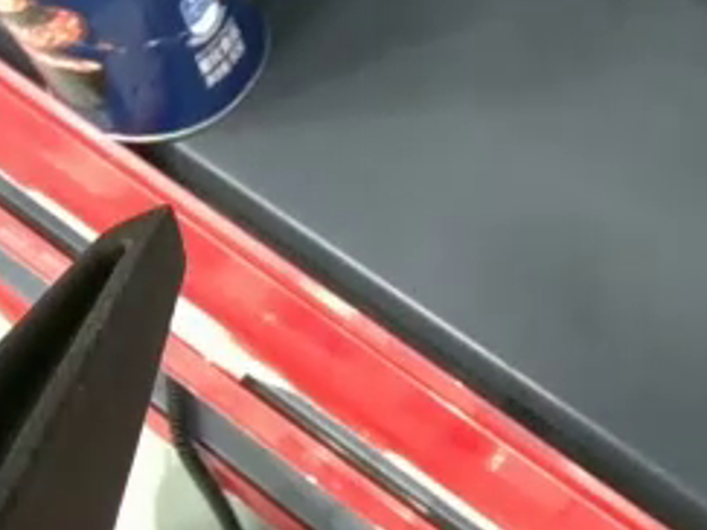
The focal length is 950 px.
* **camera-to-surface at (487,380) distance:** 21.6 centimeters.
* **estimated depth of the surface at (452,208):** 23.4 centimeters.
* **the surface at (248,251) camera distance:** 24.6 centimeters.
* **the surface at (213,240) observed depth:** 25.1 centimeters.
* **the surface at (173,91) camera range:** 23.6 centimeters.
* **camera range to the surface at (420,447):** 22.3 centimeters.
